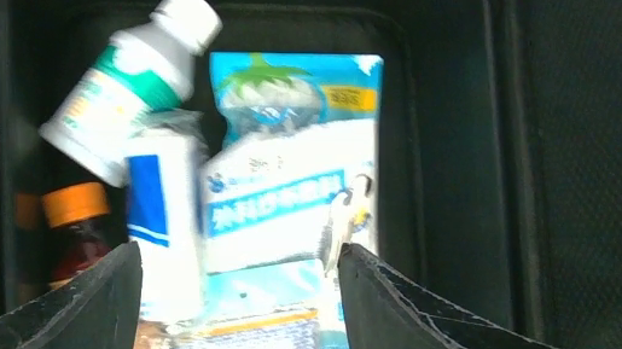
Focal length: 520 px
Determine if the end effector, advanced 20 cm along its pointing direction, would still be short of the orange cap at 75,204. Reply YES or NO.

NO

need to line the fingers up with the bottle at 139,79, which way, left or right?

left

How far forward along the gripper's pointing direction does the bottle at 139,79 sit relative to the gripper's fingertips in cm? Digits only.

11.3

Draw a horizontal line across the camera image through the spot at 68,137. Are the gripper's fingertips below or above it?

below

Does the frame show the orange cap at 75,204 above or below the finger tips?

above

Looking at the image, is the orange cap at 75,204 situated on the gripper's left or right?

left

